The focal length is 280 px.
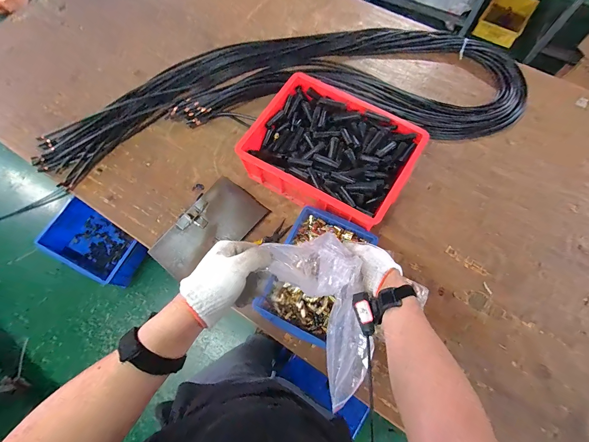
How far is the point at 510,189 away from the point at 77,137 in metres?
1.346

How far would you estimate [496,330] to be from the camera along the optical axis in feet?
2.313

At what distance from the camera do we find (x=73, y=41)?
1.051 meters

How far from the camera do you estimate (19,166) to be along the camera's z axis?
1711 millimetres

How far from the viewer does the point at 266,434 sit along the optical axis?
0.339 m

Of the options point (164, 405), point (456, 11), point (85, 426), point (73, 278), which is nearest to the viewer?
point (85, 426)

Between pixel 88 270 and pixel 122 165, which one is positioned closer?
pixel 122 165

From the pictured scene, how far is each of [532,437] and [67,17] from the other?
1.956 metres

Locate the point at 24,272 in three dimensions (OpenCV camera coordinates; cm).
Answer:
(-149.2, 28.7, 156.1)

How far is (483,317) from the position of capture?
721 millimetres

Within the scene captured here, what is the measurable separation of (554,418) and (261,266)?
827mm

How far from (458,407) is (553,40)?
239.9 centimetres

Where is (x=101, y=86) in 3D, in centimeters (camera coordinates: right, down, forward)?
(-68.9, -47.9, 100.8)

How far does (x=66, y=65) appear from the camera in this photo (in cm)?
101.3

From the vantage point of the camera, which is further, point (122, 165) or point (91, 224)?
point (91, 224)

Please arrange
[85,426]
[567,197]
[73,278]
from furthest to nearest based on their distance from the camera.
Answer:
[73,278]
[567,197]
[85,426]

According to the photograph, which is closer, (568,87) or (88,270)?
(568,87)

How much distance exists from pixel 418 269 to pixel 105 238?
5.339 feet

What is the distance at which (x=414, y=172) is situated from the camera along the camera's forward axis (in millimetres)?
848

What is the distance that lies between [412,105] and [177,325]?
95.4 cm

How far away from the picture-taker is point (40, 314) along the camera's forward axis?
4.905ft

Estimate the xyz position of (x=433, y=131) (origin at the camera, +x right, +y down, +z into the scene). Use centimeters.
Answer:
(43.8, -28.4, 89.2)

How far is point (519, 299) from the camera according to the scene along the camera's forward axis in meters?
0.760
